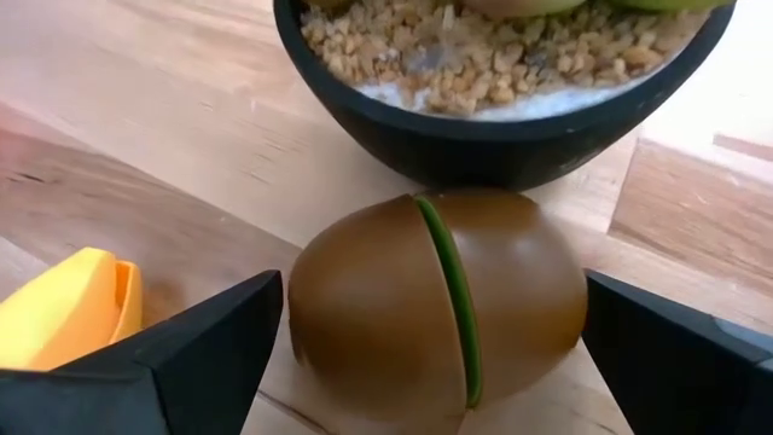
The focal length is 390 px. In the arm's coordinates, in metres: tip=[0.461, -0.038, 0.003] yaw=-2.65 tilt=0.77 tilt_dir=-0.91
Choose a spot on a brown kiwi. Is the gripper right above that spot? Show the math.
Brown kiwi: pixel (437, 307)
Spot straight below the gripper: (432, 285)
Gap right in the picture ≈ 0.004 m
Gap up in the picture ≈ -0.012 m
Picture right, in the arm's axes = (cos(yaw), sin(yaw)) = (cos(-2.65), sin(-2.65)) = (-0.882, -0.472)
Picture up, in the arm's axes = (-sin(yaw), cos(yaw)) = (0.472, -0.882)
Move = gap right × picture right + gap up × picture up = 0.004 × (-0.882, -0.472) + (-0.012) × (0.472, -0.882) = (-0.009, 0.009) m
Target = tip + move = (0.461, -0.038) + (-0.009, 0.009) = (0.452, -0.029) m
Distance to move = √((-0.009)² + 0.009²) = 0.013 m
Lined up (within 0.02 m)? 0.013 < 0.02, so yes
